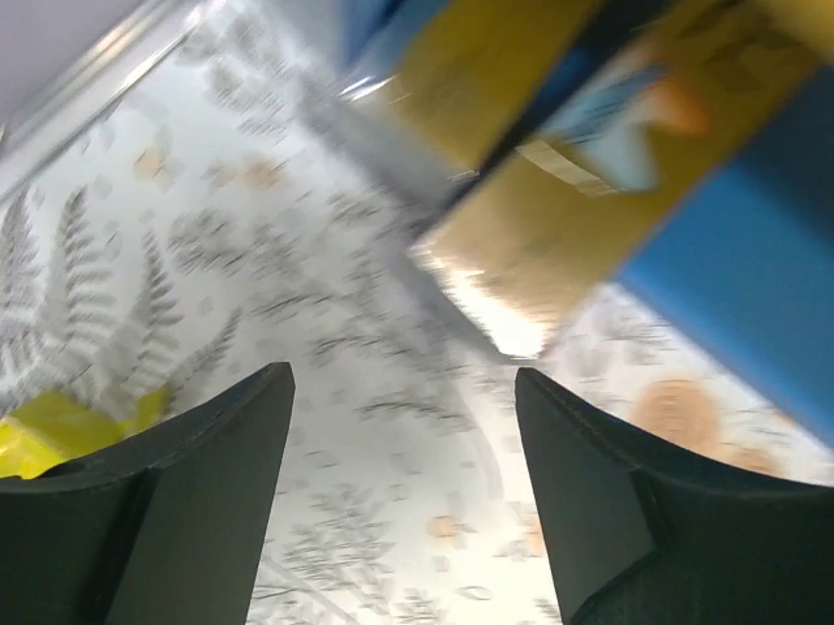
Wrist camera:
side shift to align with the yellow board at <673, 107>: right 8.3 centimetres
fingertips to the yellow board at <673, 107> along approach axis: 6.8 centimetres
